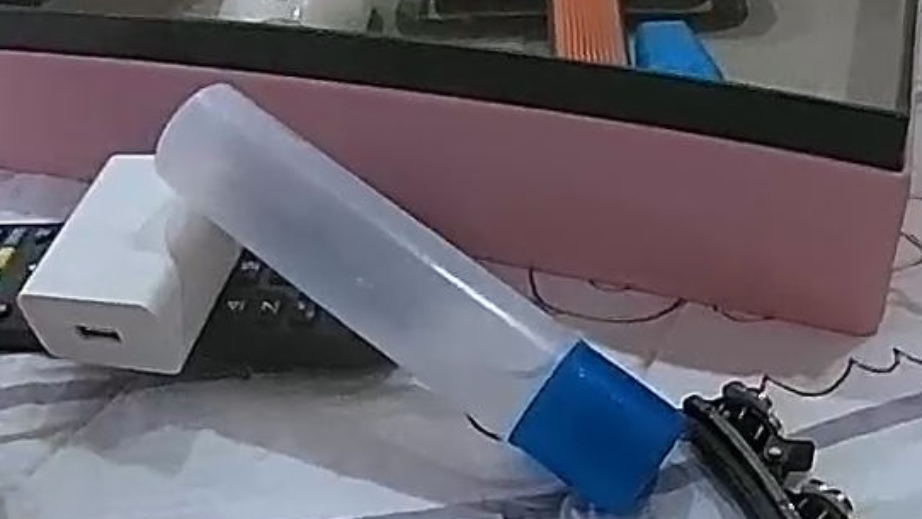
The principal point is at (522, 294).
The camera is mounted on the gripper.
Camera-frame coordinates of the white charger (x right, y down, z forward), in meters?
(-0.082, -0.005, 0.212)
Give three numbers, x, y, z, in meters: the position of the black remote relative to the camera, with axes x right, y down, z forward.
(-0.053, 0.003, 0.234)
